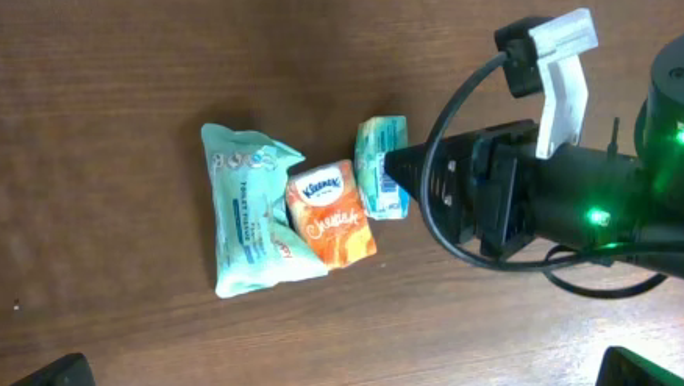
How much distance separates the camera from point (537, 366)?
0.45 m
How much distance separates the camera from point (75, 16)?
0.37 m
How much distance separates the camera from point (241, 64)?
0.39 m
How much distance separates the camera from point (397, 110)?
0.42 m
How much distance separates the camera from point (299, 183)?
0.38 m
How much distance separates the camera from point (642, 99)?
0.46 m
